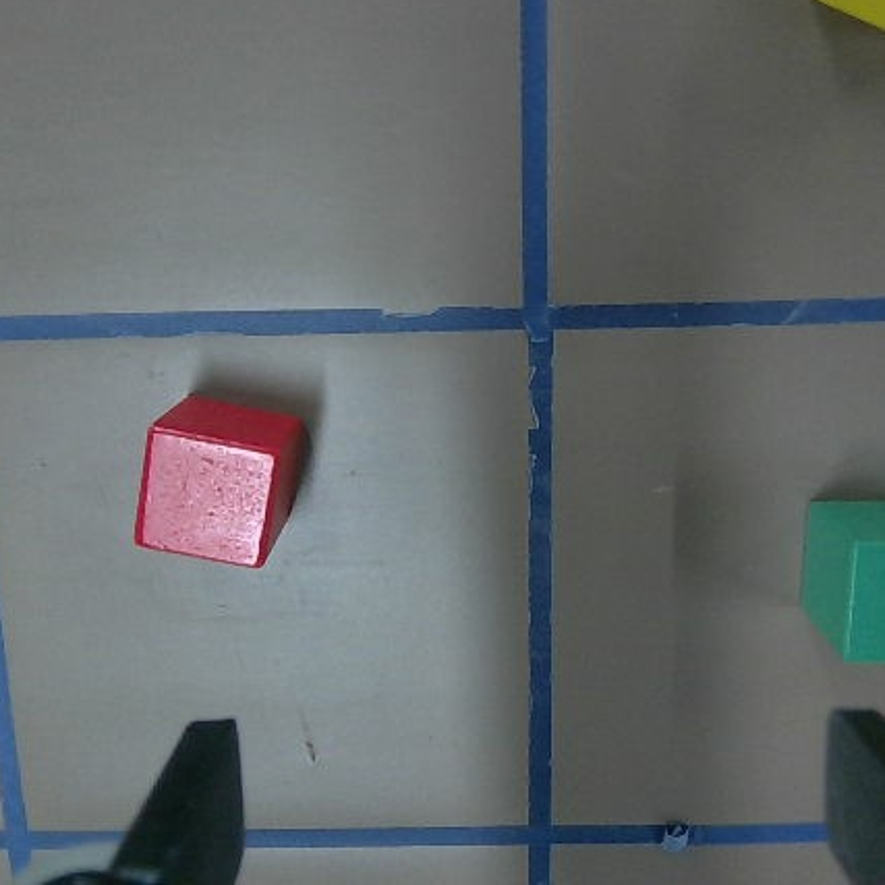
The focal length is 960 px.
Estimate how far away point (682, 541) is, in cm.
41.0
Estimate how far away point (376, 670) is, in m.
0.425
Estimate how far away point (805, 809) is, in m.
0.437
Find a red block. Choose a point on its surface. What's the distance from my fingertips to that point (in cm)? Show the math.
Where the fingertips would meet: pixel (525, 735), depth ≈ 16.0 cm
Red block: pixel (222, 465), depth ≈ 35.1 cm
Forward = object depth - fingertip depth = 35.1 - 16.0 = 19.1 cm
Right of the fingertips ≈ -9.6 cm
Down from the fingertips ≈ -3.0 cm
Straight-line distance = √(forward² + right² + down²) = √(19.1² + (-9.6)² + (-3.0)²) = 21.6 cm
